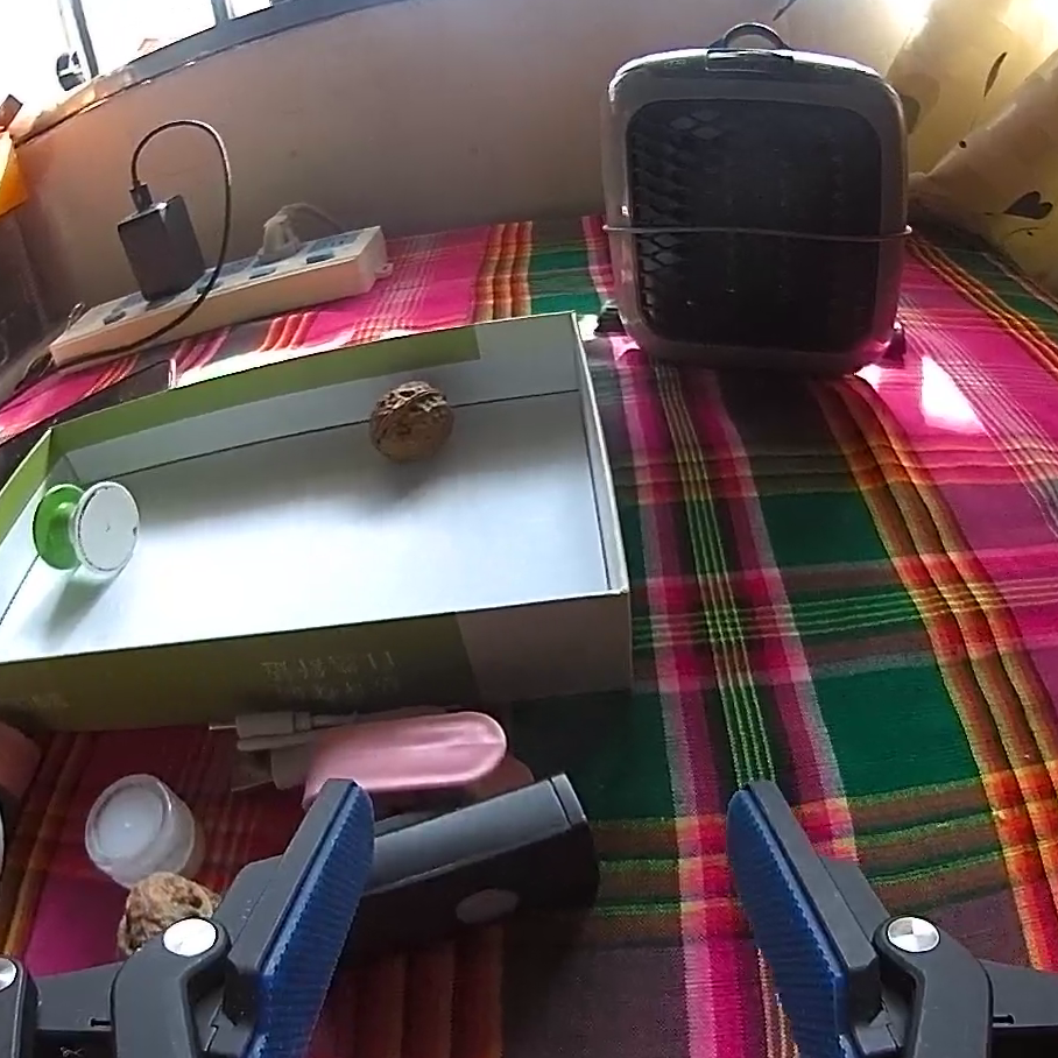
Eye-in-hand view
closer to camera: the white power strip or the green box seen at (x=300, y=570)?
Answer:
Between the white power strip and the green box seen at (x=300, y=570), the lens is nearest to the green box.
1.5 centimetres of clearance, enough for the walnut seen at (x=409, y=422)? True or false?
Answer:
False.
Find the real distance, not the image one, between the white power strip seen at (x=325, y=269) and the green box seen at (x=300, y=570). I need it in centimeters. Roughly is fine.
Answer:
The vector from the white power strip seen at (x=325, y=269) to the green box seen at (x=300, y=570) has a length of 26 centimetres.
